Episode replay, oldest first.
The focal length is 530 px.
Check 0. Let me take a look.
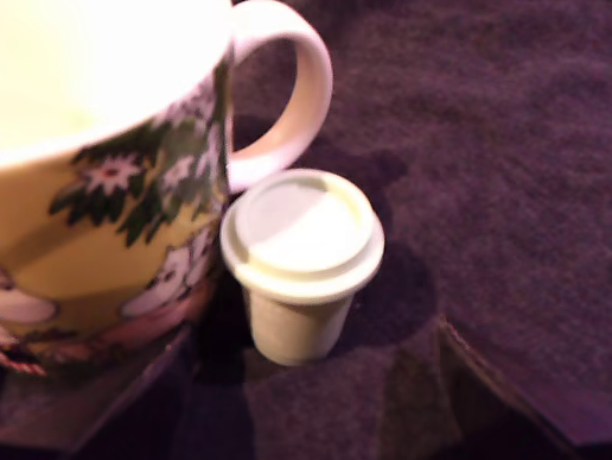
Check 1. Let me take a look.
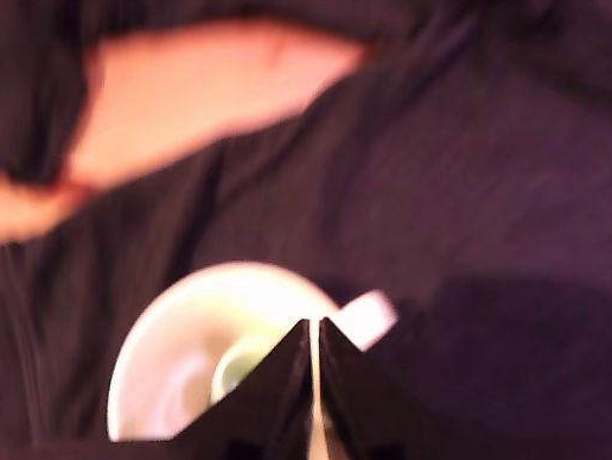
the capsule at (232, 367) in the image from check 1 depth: 0.201 metres.
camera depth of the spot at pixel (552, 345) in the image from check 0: 0.146 metres.
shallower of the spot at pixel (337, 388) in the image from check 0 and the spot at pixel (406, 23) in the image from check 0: The spot at pixel (337, 388) in the image from check 0.
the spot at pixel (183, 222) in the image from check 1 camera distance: 0.268 metres.
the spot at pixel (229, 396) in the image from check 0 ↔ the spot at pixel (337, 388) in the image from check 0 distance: 0.026 metres.
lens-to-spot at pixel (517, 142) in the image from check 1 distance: 0.338 metres.
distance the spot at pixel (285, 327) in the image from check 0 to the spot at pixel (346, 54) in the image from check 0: 0.156 metres.
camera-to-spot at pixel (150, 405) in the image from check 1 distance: 0.176 metres.
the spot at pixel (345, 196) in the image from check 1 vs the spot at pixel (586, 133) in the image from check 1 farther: The spot at pixel (586, 133) in the image from check 1.
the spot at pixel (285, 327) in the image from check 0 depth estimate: 0.122 metres.
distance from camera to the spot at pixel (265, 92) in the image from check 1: 0.330 metres.
